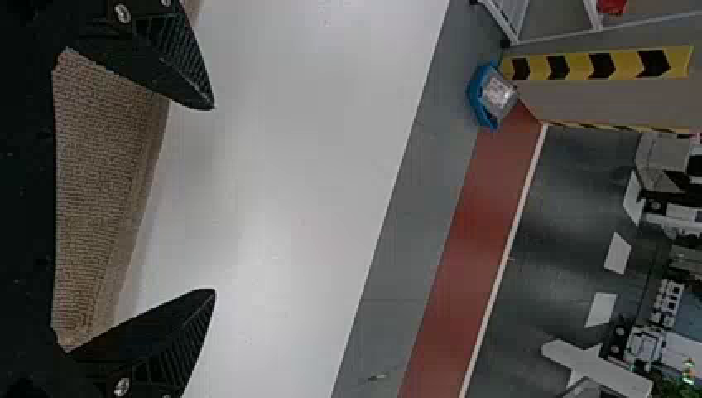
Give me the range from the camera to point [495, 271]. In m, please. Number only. 2.55
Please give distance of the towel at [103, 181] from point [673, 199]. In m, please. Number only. 8.98
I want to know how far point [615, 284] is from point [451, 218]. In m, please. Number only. 5.92
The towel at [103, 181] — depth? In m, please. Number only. 0.18
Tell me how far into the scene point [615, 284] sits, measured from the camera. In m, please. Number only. 6.16
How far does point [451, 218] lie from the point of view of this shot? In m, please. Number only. 1.98
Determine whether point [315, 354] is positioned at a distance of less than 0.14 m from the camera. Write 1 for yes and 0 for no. 0
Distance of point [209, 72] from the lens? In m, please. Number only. 0.21
